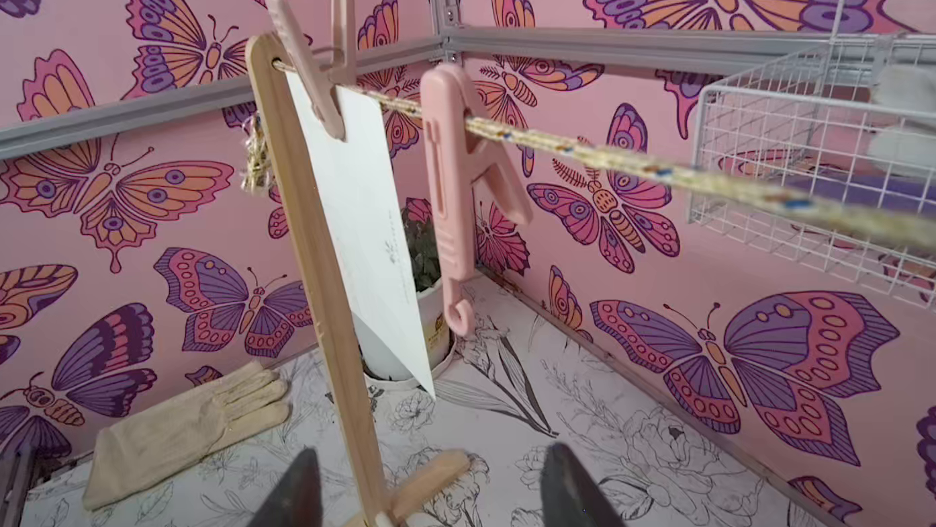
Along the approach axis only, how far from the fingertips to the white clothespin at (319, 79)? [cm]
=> The white clothespin at (319, 79): 12.1 centimetres.
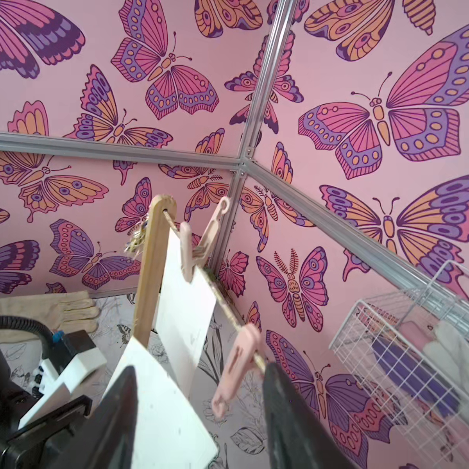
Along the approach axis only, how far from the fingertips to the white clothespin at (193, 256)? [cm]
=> The white clothespin at (193, 256): 12.9 centimetres.
